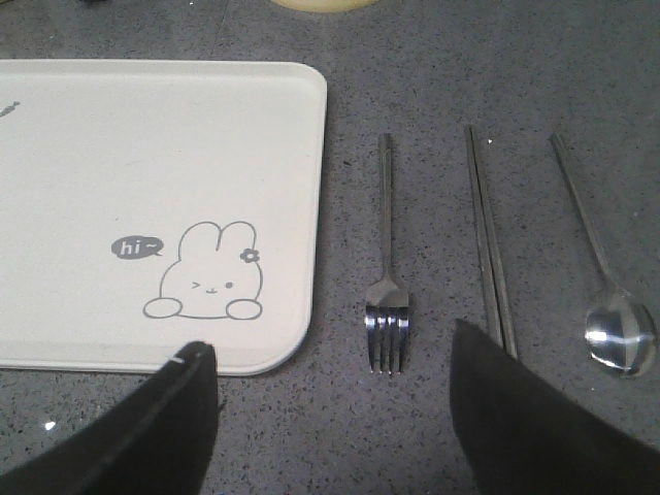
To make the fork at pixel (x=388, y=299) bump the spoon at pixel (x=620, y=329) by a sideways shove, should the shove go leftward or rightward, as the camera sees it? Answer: rightward
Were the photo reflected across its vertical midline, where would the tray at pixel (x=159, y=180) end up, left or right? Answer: right
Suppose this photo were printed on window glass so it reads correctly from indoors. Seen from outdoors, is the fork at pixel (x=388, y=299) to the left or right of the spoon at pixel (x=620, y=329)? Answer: right
